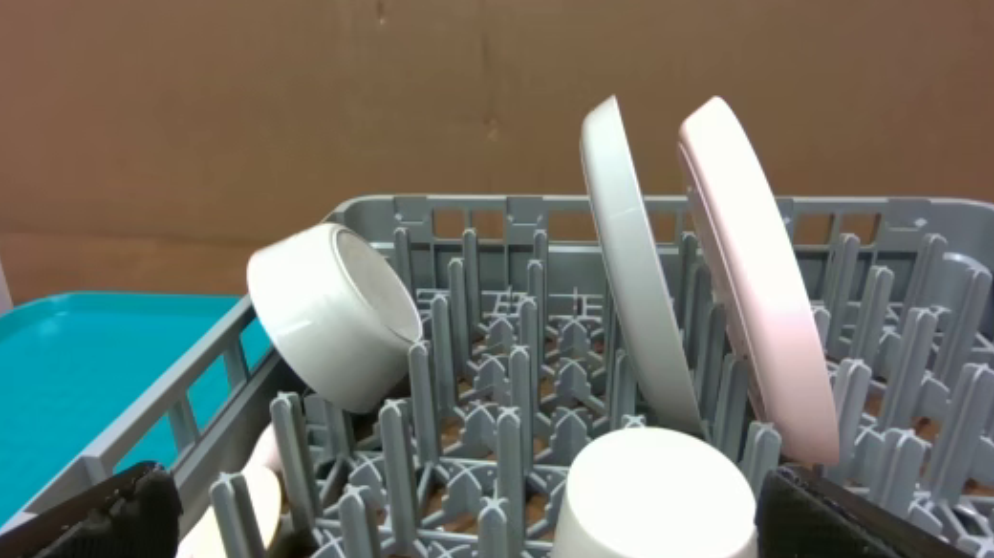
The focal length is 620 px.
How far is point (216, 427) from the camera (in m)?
0.319
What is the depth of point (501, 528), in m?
0.214
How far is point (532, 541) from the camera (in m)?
0.293
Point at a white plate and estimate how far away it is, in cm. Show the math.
Pixel: (622, 224)
Edges: (608, 278), (657, 264)
Size in pixels = √((657 − 608)² + (278 − 264)²) = 51 px
Real size ≈ 2.1 cm
Distance from the camera = focal length × real size / size in pixels = 620 × 2.1 / 51 = 25.5 cm
